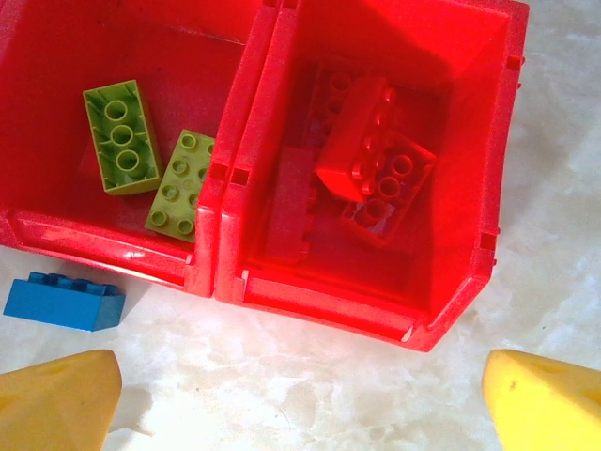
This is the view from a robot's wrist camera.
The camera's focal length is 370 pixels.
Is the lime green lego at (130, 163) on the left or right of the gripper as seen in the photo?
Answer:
left
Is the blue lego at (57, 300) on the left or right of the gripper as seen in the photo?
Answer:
left
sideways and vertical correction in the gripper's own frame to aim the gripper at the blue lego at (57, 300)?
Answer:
12.9 cm left and 4.6 cm down
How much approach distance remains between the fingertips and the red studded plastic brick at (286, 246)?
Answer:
10.8 cm
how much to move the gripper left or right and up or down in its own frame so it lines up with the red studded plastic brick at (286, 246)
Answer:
0.8 cm left and 2.3 cm down
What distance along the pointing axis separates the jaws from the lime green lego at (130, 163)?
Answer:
14.8 cm
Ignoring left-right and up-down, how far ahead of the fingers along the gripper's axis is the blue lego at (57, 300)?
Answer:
9.0 cm
